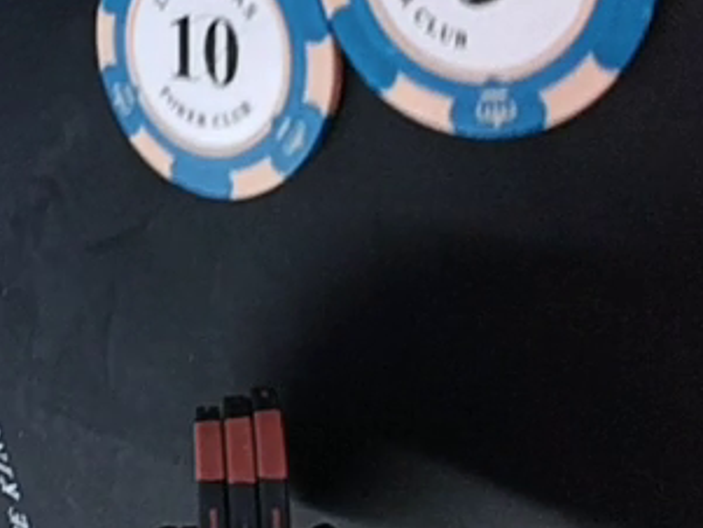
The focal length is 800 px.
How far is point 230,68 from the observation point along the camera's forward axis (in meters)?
0.100

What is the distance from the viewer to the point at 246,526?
0.089 metres

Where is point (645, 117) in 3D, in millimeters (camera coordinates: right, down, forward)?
(31, -14, 79)

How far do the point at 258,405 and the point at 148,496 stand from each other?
0.059m

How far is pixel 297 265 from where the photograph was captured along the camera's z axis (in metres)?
0.108

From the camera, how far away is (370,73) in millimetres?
90

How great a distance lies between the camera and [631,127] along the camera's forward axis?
80 millimetres

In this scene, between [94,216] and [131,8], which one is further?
[94,216]

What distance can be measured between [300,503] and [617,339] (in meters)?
0.060

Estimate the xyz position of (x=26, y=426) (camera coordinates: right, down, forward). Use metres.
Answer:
(-0.069, 0.037, 0.160)

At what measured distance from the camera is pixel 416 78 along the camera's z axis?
0.087 meters

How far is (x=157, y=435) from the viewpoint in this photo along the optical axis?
0.451 feet

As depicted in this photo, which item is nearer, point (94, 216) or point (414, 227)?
point (414, 227)

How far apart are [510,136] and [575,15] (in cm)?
1.5

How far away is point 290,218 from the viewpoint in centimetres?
10.6

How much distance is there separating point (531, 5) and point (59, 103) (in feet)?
0.258

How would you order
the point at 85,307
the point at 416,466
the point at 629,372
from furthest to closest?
1. the point at 85,307
2. the point at 416,466
3. the point at 629,372

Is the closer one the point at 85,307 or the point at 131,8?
the point at 131,8

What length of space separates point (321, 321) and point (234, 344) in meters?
0.017

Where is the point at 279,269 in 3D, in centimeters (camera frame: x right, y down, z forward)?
(-1.0, 0.1, 11.0)

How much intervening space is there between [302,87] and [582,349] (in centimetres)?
4.6

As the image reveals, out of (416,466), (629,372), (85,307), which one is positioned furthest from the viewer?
(85,307)

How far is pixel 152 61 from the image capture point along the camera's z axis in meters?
0.106
